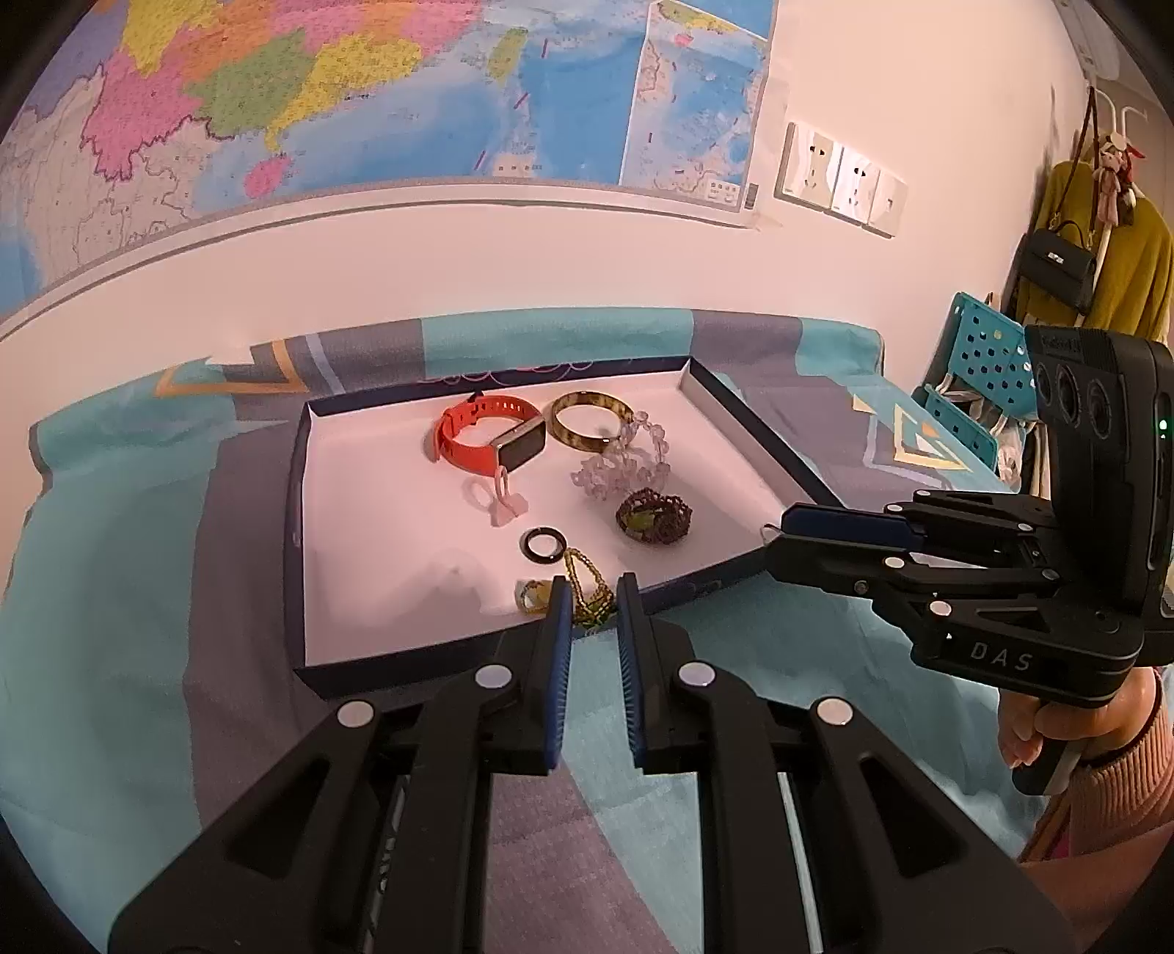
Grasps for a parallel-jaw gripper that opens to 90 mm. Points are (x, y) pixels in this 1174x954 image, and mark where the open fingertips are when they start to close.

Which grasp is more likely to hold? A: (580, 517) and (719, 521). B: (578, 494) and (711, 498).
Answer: A

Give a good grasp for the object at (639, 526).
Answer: [[603, 512], [700, 522]]

